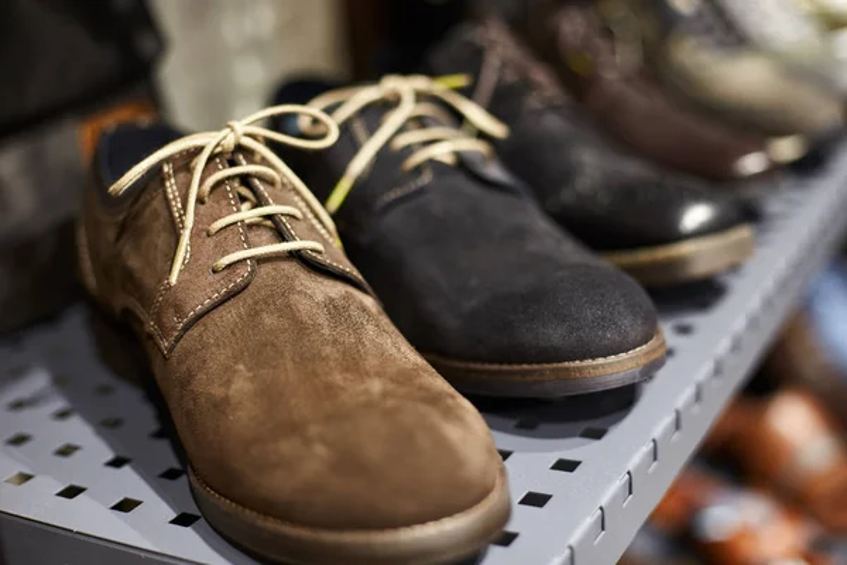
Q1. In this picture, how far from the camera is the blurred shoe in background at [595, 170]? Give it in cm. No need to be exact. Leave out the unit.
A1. 76

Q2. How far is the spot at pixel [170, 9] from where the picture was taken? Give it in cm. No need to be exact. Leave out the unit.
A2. 94

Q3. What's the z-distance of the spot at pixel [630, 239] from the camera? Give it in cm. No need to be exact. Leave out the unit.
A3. 72

